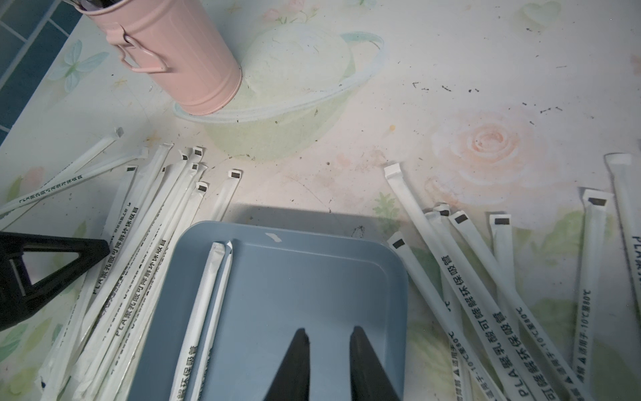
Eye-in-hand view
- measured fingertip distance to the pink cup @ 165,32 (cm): 26.9
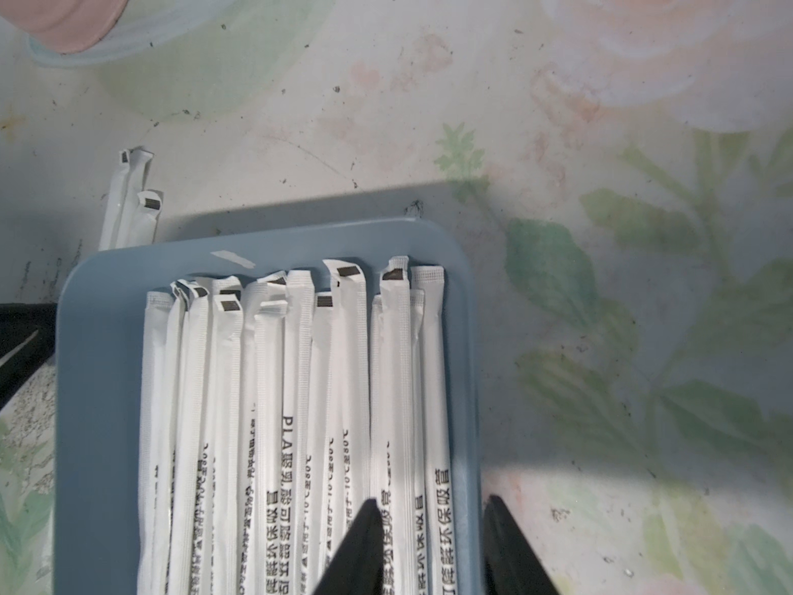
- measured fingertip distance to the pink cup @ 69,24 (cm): 31.5
